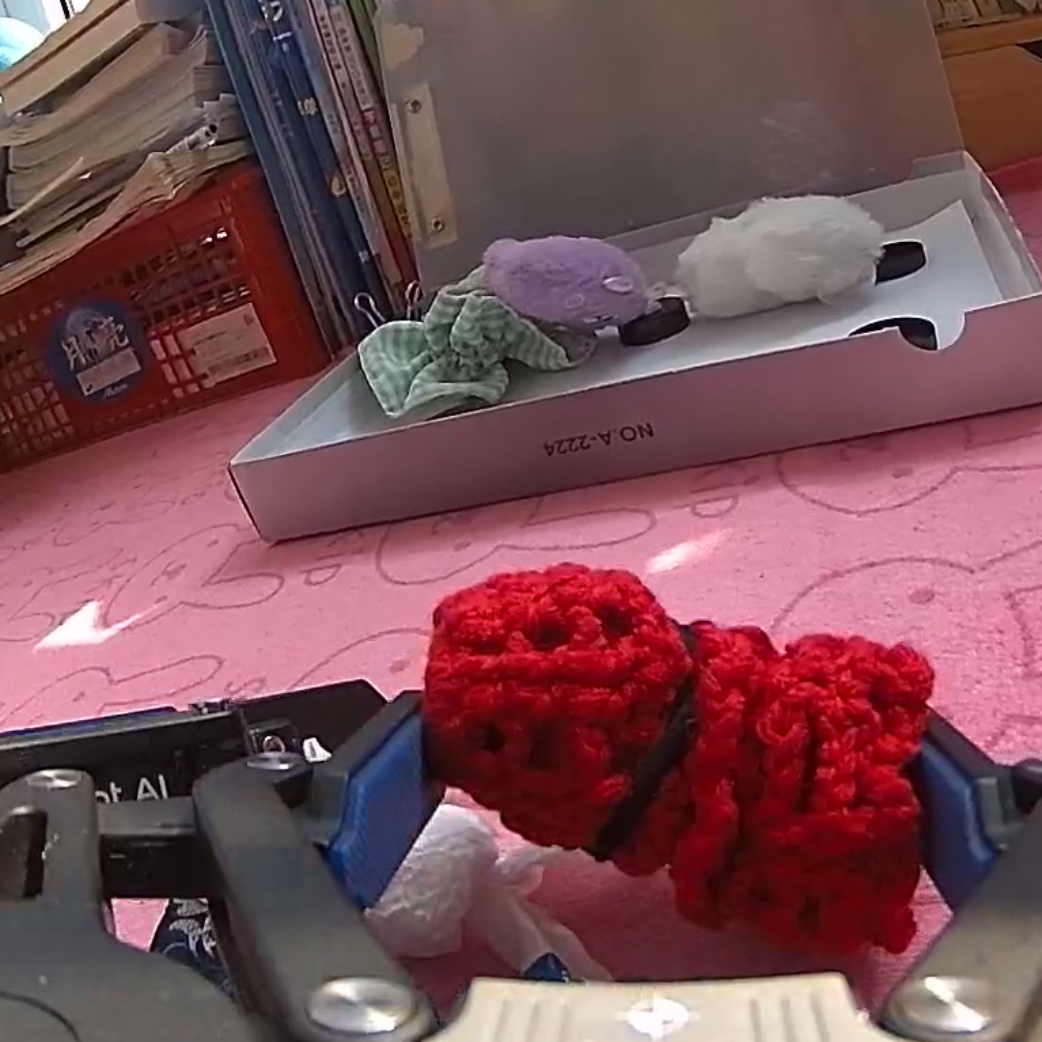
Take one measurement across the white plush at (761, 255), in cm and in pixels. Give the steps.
Actual span ~ 9.1 cm
Opposite edges: (677, 271), (884, 233)
Span in the image = sqrt((884 - 677)**2 + (271 - 233)**2) = 210 px
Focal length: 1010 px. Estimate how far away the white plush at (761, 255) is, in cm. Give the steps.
Depth = focal length * actual span / span in the image = 1010 * 9.1 / 210 = 43.8 cm
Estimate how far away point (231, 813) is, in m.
0.081
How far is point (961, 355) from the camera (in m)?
0.290
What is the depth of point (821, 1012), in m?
0.055
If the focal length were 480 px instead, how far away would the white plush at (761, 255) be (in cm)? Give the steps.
Depth = focal length * actual span / span in the image = 480 * 9.1 / 210 = 20.8 cm
